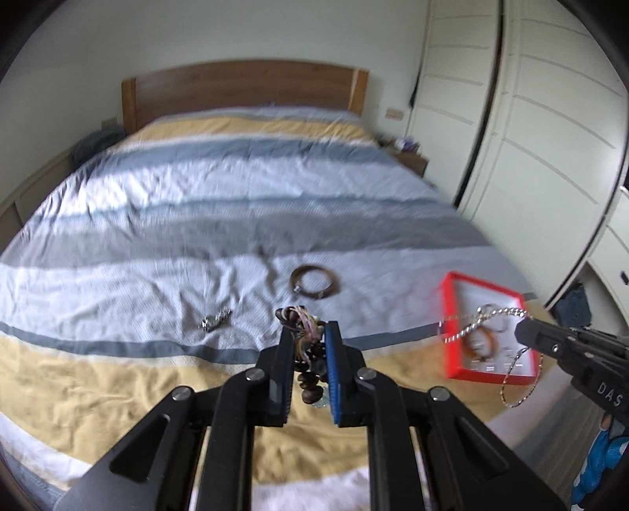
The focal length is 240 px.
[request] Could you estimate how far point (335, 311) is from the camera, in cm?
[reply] 36.0 cm
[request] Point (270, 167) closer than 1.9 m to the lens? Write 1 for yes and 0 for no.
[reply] 1
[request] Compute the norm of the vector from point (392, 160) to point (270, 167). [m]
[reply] 0.609 m
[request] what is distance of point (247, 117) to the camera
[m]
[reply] 1.185 m
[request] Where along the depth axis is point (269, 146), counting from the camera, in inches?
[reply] 38.3 in
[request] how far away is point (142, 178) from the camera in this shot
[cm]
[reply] 66.5 cm
